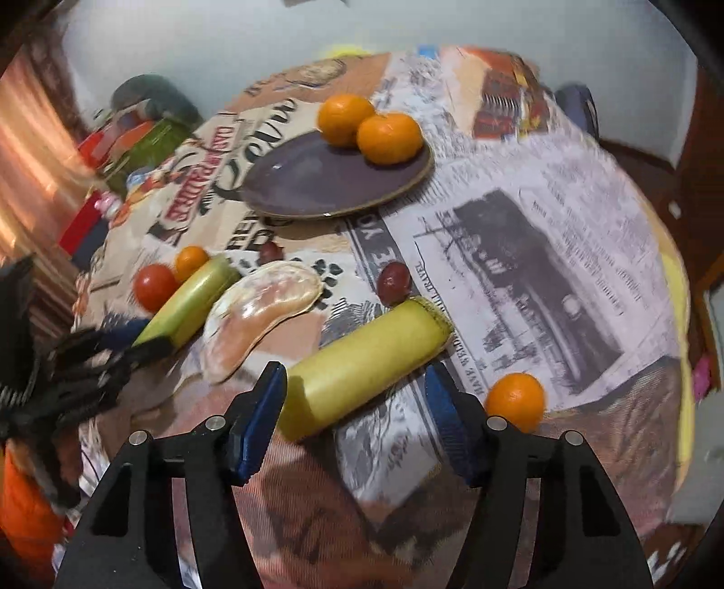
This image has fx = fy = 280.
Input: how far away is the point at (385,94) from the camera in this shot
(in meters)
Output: about 0.357 m
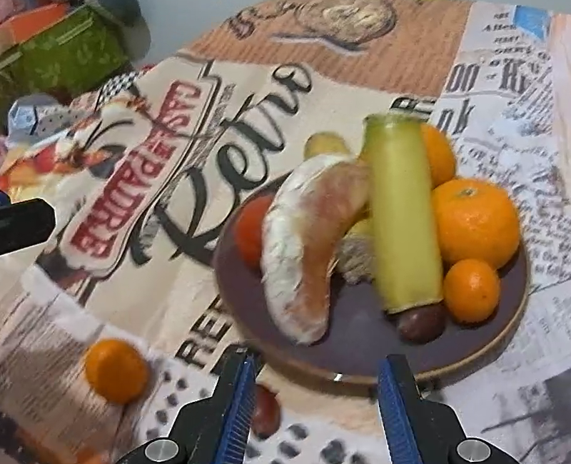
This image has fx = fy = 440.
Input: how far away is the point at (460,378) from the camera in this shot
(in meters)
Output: about 0.207 m
